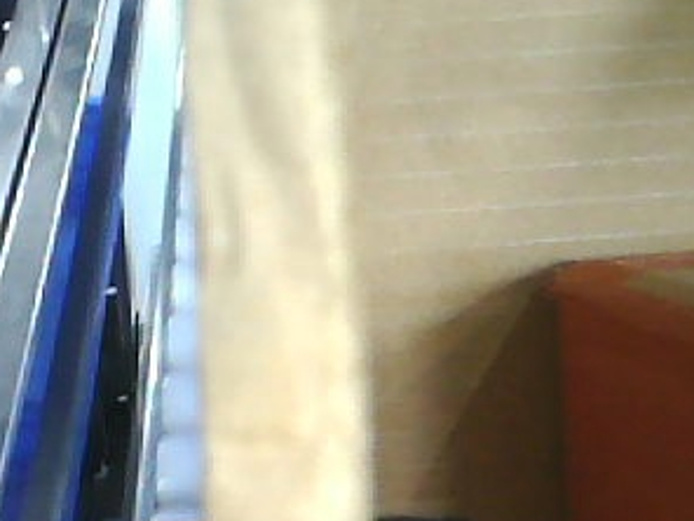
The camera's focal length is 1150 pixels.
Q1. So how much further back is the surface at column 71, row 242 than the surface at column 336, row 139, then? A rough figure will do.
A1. Approx. 0.48 m.

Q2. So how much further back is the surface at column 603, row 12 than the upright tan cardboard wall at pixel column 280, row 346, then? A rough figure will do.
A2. Approx. 0.18 m.

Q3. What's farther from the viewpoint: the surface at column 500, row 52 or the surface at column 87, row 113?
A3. The surface at column 87, row 113.

